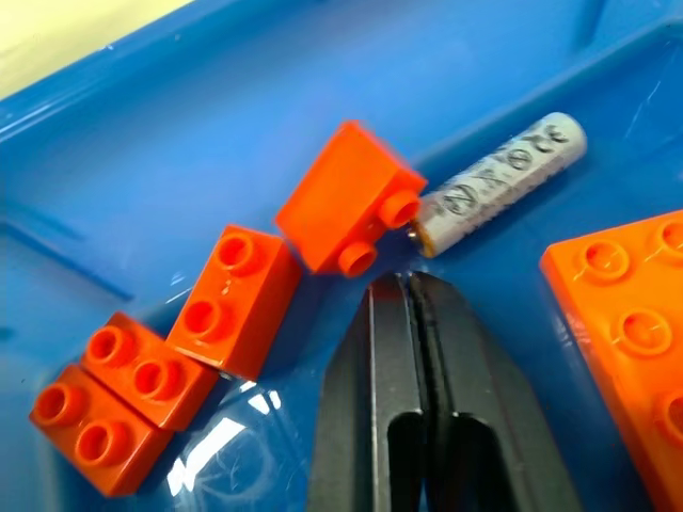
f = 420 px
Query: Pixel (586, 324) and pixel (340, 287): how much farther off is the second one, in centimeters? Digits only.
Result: 2.0
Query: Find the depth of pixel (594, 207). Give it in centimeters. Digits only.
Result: 10.8
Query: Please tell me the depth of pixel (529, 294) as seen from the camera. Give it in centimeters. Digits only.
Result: 9.5
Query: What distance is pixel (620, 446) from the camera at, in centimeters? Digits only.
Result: 7.8
